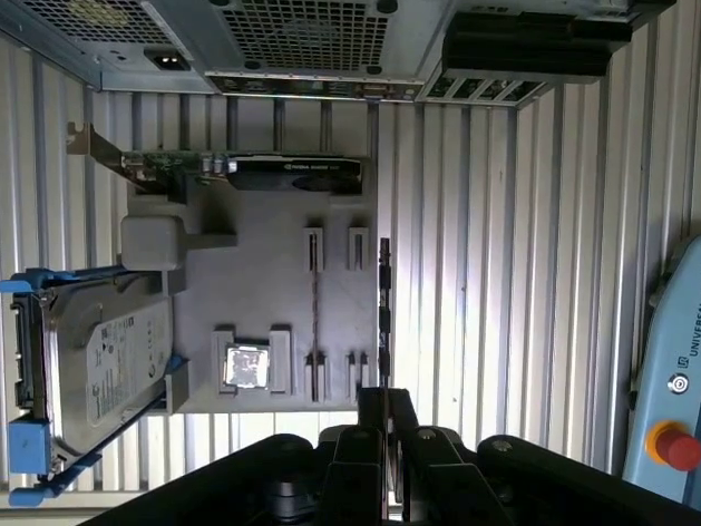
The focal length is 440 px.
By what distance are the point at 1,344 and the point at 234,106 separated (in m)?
0.282

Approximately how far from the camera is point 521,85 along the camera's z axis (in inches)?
12.43

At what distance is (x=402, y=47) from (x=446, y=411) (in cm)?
29.4

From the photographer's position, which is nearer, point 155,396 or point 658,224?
point 155,396

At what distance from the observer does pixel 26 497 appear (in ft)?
0.701

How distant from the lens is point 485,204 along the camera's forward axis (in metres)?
0.374

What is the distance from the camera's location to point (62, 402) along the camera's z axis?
231mm

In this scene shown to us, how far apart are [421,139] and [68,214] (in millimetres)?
301

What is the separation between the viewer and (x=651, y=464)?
1.181 feet

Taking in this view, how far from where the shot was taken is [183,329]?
37.1cm

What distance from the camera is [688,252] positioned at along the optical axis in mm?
356

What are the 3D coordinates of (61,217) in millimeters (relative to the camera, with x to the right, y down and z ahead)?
(-240, -37, 364)

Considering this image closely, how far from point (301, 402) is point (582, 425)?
0.254 m

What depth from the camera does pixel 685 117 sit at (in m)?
0.375

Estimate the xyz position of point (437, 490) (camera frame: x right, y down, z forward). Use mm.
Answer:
(18, 46, 88)

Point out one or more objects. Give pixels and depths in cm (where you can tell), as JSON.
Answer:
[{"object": "stick", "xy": [383, 295]}, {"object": "red button", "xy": [675, 445], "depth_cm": 33.8}]

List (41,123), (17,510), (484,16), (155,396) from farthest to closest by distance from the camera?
(17,510), (41,123), (155,396), (484,16)
